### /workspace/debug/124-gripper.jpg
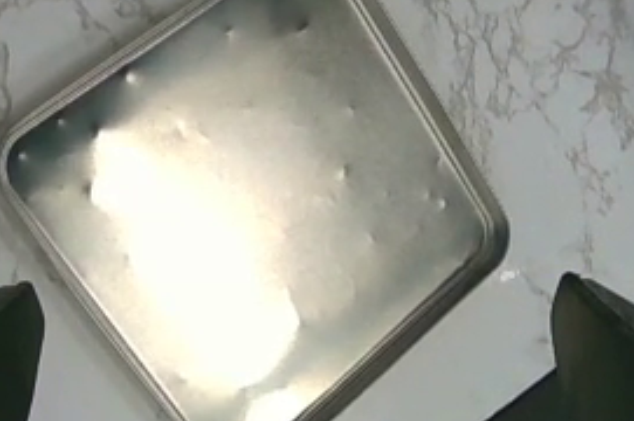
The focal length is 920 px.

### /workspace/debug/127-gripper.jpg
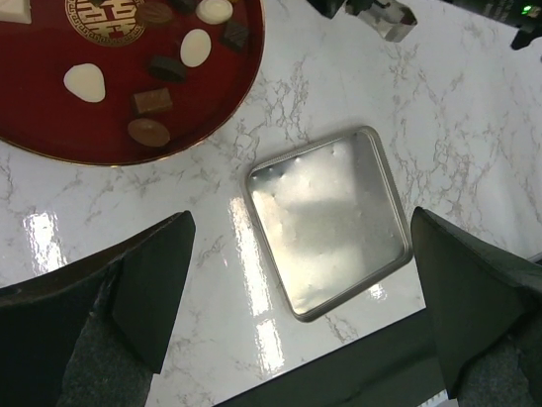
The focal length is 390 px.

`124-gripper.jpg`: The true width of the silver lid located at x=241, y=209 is 19 cm.
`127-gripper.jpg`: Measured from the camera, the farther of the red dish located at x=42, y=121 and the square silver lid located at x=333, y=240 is the square silver lid.
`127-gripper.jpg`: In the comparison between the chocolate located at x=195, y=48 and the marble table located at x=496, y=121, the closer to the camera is the chocolate.
